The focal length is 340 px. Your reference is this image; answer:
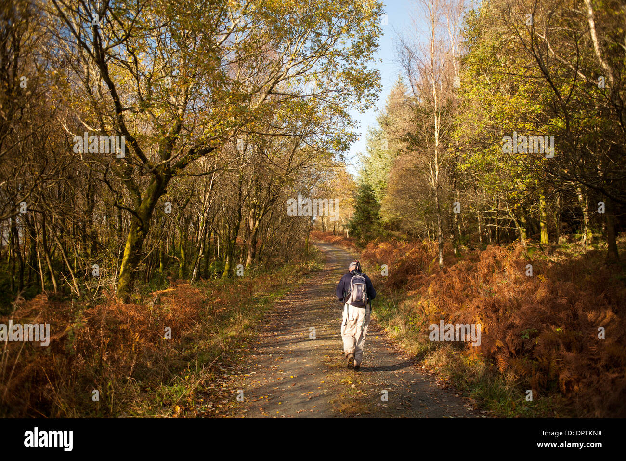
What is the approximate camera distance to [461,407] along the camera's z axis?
16.7ft

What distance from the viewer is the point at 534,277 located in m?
7.77

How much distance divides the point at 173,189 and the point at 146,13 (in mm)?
7807

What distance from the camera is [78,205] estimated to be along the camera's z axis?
1226 cm

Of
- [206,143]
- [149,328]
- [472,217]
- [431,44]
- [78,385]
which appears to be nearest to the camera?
[78,385]

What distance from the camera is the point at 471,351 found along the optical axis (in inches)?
255

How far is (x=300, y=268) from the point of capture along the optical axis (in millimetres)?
23438

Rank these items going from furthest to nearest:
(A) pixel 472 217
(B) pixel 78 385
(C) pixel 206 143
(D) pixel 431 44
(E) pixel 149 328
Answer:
(A) pixel 472 217, (D) pixel 431 44, (C) pixel 206 143, (E) pixel 149 328, (B) pixel 78 385

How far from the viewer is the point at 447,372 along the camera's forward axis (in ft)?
20.6

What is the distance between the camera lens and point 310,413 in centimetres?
465

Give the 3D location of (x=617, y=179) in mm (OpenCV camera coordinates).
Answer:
(5087, -850, 5617)

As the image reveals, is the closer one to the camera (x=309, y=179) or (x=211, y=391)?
(x=211, y=391)

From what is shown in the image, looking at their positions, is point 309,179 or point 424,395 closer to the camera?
point 424,395

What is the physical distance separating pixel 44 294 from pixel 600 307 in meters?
9.38

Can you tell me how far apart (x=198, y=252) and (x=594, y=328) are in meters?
12.5

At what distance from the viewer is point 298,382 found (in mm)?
5797

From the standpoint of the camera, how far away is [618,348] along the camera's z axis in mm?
4703

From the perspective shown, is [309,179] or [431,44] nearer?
[431,44]

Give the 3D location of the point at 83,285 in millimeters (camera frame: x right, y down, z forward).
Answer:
(-6620, 1577, 9688)

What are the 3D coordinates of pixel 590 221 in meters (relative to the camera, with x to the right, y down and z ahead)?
(12.10, -0.41, 14.63)

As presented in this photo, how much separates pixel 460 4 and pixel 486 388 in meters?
13.8

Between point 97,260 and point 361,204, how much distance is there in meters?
28.2

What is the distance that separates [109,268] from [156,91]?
658cm
